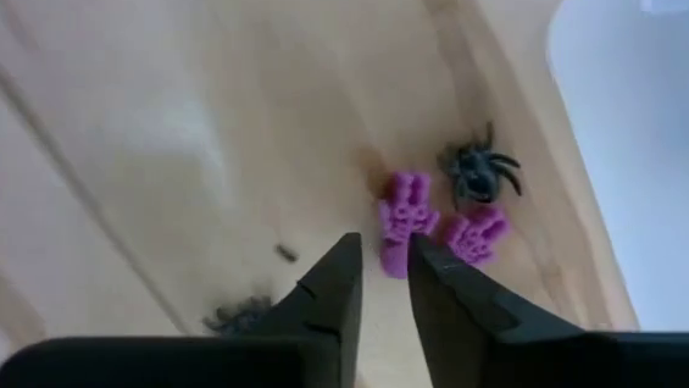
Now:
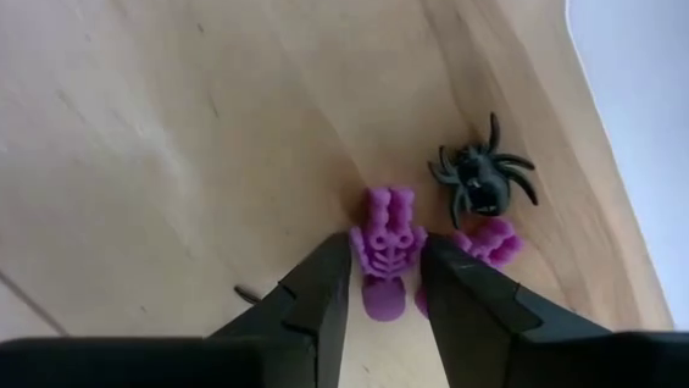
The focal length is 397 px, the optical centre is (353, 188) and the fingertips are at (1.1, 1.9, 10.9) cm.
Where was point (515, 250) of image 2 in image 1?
[502, 232]
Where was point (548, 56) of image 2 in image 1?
[533, 81]
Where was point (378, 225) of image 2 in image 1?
[401, 199]
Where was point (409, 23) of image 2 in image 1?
[427, 46]
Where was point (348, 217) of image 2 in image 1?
[373, 195]
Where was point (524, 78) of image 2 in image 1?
[514, 96]
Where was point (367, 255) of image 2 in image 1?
[391, 222]
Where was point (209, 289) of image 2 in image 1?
[257, 247]
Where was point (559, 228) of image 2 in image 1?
[538, 216]
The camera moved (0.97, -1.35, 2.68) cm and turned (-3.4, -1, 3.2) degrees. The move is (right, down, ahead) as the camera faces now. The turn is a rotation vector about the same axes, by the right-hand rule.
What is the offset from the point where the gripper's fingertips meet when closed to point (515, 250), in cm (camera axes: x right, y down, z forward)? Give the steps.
Match in image 1: (502, 232)
Lens distortion: small
With the camera's turn undone = (502, 232) rotated by (3.4, 1, -3.2) degrees = (511, 200)
Shift in y = 200 - 250 = -50 px
Pixels from centre = 200 - 188 = 12 px
Depth = (focal length * move down - pixels from centre * move ahead) / shift = (397 * (-1.35) - 12 * 2.68) / (-50) = (-535.95 - 32.16) / (-50) = -568.11 / (-50) = 11.4 cm
Right of the camera = (x - centre x) * depth / focal length = (515 - 353) * 11.4 / 397 = 4.7 cm
Down from the camera = (y - centre y) * depth / focal length = (250 - 188) * 11.4 / 397 = 1.8 cm
Offset = (right, down, depth) - fingertips = (4.7, 1.8, 11.4) - (1.1, 1.9, 10.9) = (3.6, -0.1, 0.5) cm
If I closed now, would that point be between the fingertips? maybe
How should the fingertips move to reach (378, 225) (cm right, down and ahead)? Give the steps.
Match in image 1: (401, 199)
Lens distortion: small
With the camera's turn undone = (401, 199) rotated by (3.4, 1, -3.2) degrees = (408, 173)
Shift in y = 173 - 225 = -52 px
Pixels from centre = 173 - 188 = -15 px
Depth = (focal length * move down - pixels from centre * move ahead) / shift = (397 * (-1.35) - (-15) * 2.68) / (-52) = (-535.95 - (-40.2)) / (-52) = -495.75 / (-52) = 9.5 cm
Right of the camera = (x - centre x) * depth / focal length = (378 - 353) * 9.5 / 397 = 0.6 cm
Down from the camera = (y - centre y) * depth / focal length = (225 - 188) * 9.5 / 397 = 0.9 cm
Offset = (right, down, depth) - fingertips = (0.6, 0.9, 9.5) - (1.1, 1.9, 10.9) = (-0.5, -1.0, -1.4) cm
If I closed now, would that point be between the fingertips? maybe
